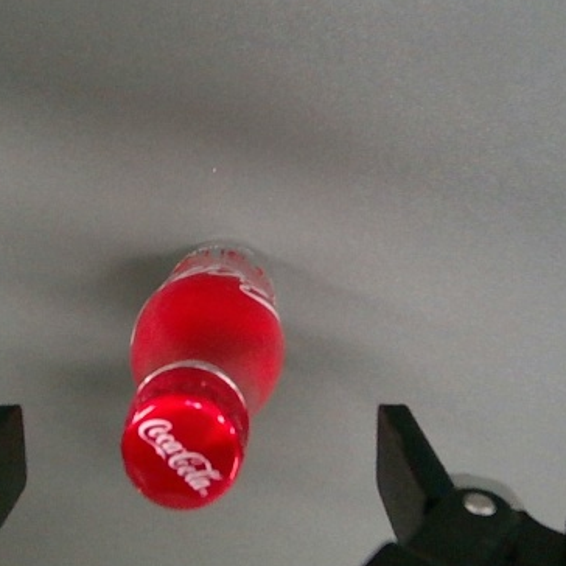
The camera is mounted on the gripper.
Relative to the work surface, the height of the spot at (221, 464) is 0.180 m.
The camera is 0.304 m above the work surface.
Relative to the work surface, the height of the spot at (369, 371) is 0.000 m.
